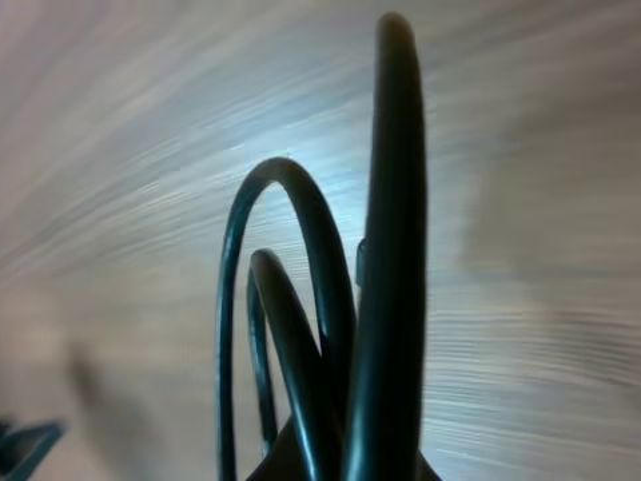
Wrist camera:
> what depth is pixel x=198, y=43 at
Report lengths in centimeters.
27.5 cm.
> Tell me the depth offset from pixel x=258, y=243 to pixel x=120, y=154. Report lengths in centimeters.
7.4 cm.
> What's the 3D distance pixel x=184, y=22 to pixel x=198, y=43? Report lengths in centimeters.
1.8 cm.
